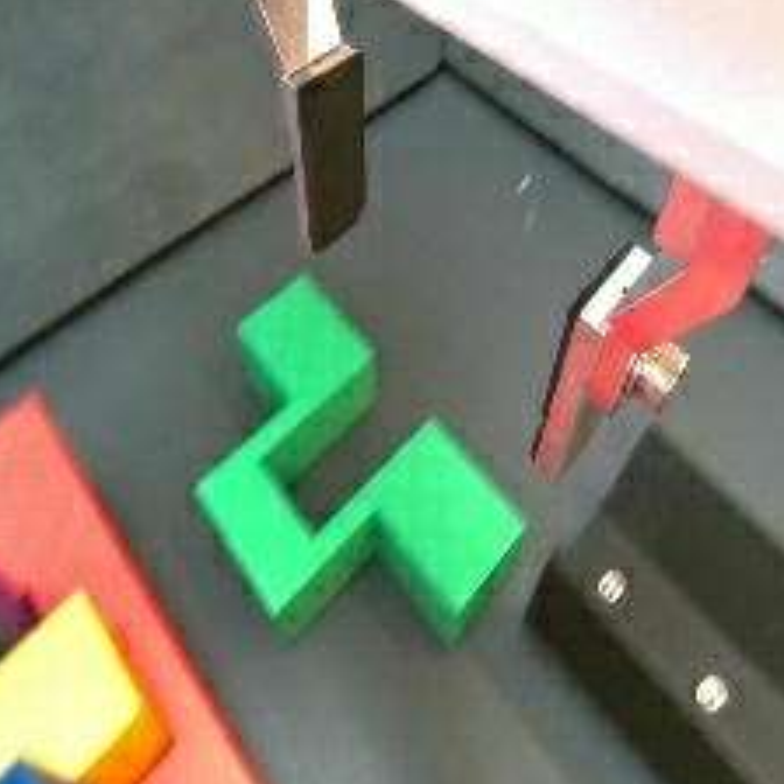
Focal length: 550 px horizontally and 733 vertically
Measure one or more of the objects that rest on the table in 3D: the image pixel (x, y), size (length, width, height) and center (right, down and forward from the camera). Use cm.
1. green puzzle block: [439, 523], [16.0, 10.1, 3.0], [-3.0, 3.9, 26.2] cm

